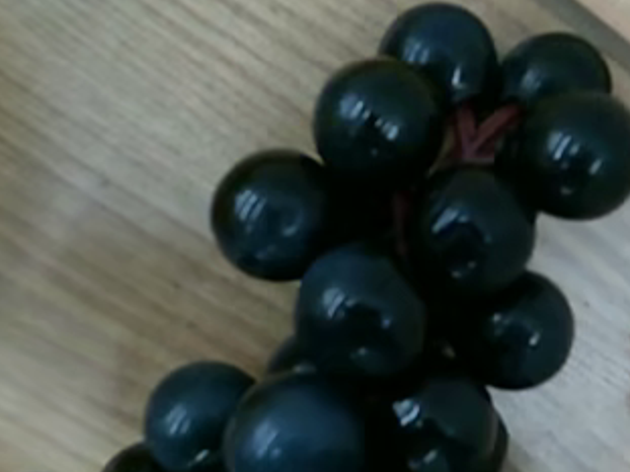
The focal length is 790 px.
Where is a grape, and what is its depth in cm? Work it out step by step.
Position in the image: (385, 319)
Edge pixels: (298, 299), (426, 323)
Size in pixels = √((426 − 298)² + (323 − 299)²) = 130 px
Real size ≈ 1.9 cm
Distance from the camera = focal length × real size ÷ size in pixels = 790 × 1.9 ÷ 130 = 11.5 cm
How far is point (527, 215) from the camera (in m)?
0.121
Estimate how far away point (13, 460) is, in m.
0.163
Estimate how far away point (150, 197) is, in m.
0.153
